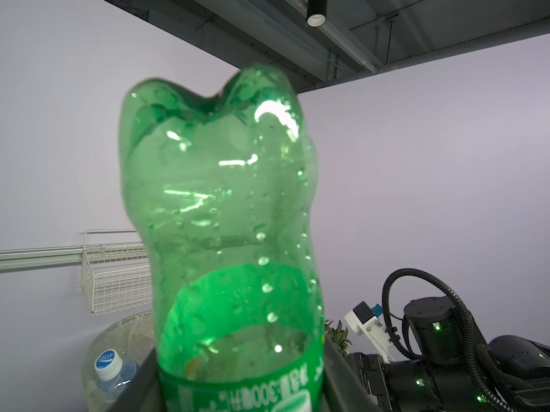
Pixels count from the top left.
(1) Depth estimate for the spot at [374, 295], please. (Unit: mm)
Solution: The camera is 820 millimetres from the spot at [374, 295].
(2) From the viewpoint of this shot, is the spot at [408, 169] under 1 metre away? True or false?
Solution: true
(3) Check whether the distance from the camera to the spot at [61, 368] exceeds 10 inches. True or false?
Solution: true
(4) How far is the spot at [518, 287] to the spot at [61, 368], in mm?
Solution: Straight line: 1071 millimetres.
